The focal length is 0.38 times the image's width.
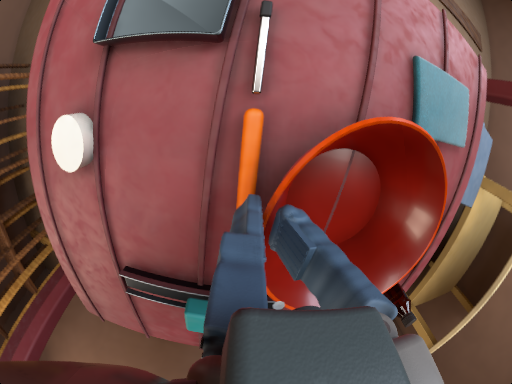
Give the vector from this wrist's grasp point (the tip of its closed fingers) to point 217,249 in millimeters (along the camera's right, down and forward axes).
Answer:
(-55, 63, 108)

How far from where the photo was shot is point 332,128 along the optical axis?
20.1cm

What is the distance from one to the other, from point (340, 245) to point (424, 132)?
0.194 m

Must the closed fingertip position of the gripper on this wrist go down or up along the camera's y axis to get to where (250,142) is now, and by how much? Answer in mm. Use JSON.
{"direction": "up", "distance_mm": 66}

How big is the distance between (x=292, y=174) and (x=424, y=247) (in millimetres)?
212

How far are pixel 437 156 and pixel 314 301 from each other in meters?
0.208

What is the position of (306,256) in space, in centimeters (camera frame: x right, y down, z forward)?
(2.8, 3.6, 10.0)

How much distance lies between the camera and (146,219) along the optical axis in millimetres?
234

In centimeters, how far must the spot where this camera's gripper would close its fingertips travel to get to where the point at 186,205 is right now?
11.8

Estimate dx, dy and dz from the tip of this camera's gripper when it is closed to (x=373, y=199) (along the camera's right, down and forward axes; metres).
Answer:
(0.162, -0.007, 0.083)

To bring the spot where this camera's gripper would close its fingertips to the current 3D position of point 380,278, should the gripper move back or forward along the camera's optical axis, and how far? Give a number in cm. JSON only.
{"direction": "forward", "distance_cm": 5.2}

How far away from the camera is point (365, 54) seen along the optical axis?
16.4cm

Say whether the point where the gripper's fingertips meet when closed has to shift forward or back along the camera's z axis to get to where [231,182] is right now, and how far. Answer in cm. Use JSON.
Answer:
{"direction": "forward", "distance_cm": 7.1}

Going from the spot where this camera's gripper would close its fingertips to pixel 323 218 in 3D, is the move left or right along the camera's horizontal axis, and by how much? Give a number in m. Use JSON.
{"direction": "right", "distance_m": 0.087}

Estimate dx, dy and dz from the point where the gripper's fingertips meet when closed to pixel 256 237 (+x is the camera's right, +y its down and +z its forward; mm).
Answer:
(-1, 5, -58)

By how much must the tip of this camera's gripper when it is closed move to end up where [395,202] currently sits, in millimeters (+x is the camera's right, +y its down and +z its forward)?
(186, -3, 61)

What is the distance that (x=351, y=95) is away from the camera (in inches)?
7.31

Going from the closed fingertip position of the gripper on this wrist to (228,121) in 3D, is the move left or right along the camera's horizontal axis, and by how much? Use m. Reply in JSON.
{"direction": "left", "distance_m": 0.030}

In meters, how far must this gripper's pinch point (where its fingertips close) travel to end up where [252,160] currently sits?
0.064

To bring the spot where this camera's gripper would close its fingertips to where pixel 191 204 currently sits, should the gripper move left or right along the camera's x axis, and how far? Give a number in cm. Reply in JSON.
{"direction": "left", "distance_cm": 8.1}
